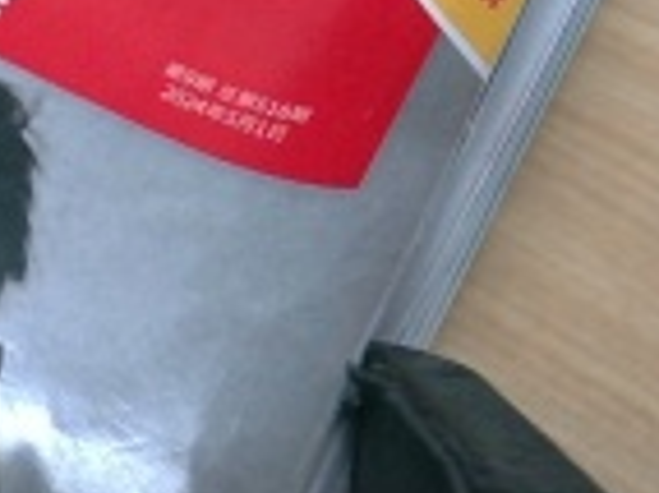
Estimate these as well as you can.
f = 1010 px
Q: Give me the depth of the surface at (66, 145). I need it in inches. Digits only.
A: 4.8
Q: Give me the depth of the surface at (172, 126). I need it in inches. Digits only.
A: 4.9
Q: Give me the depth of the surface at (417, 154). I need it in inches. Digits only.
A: 4.9
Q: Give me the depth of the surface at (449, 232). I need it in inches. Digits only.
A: 4.7
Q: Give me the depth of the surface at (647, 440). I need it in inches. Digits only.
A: 5.0
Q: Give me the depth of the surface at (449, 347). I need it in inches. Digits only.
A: 4.5
